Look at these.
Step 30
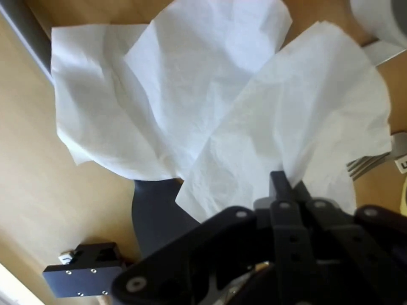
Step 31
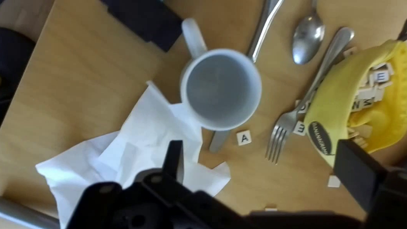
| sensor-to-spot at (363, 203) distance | 13.3 cm |
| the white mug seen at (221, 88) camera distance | 33.4 cm |
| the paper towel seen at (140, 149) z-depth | 37.7 cm |
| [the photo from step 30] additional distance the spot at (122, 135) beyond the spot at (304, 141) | 16.9 cm |
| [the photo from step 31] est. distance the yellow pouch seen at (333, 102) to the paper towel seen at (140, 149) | 26.1 cm |
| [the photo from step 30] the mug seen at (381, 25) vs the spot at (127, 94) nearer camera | the mug seen at (381, 25) |
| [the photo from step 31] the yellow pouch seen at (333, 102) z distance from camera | 36.9 cm |
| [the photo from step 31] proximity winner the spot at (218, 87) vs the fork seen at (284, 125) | the spot at (218, 87) |
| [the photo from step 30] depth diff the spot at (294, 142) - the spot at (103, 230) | -24.9 cm |
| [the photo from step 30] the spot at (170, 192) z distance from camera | 35.3 cm |
